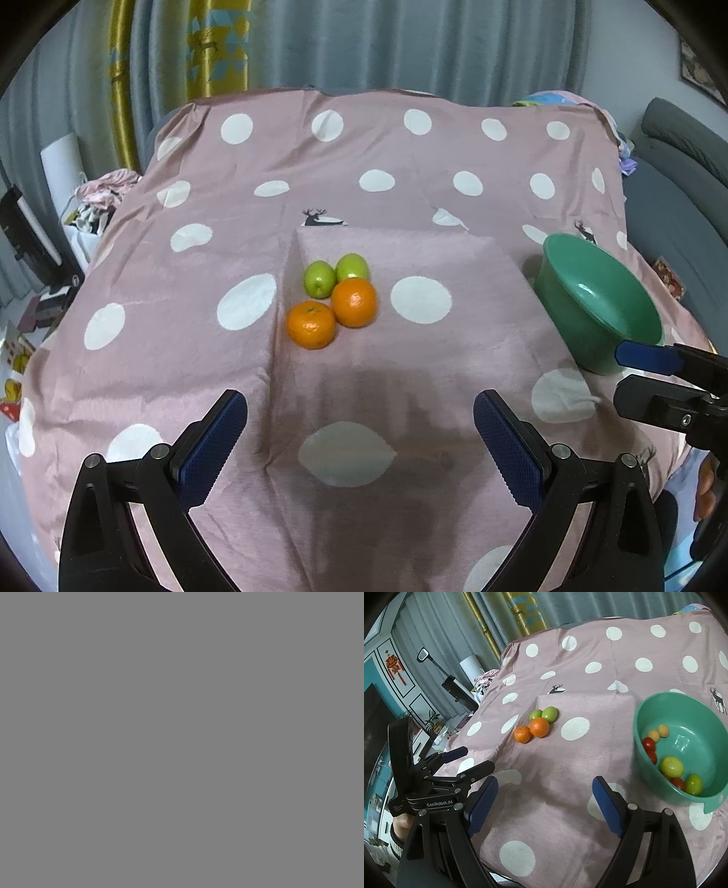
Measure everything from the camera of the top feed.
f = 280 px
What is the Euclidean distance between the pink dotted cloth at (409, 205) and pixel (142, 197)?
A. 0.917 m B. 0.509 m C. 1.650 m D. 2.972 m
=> B. 0.509 m
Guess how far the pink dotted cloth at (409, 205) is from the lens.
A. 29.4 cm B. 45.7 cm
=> B. 45.7 cm
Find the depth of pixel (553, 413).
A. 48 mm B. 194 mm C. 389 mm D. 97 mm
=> B. 194 mm
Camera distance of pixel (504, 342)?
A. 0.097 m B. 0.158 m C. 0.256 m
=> C. 0.256 m
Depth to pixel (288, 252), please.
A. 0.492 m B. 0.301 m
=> B. 0.301 m
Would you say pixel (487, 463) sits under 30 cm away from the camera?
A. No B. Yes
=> B. Yes
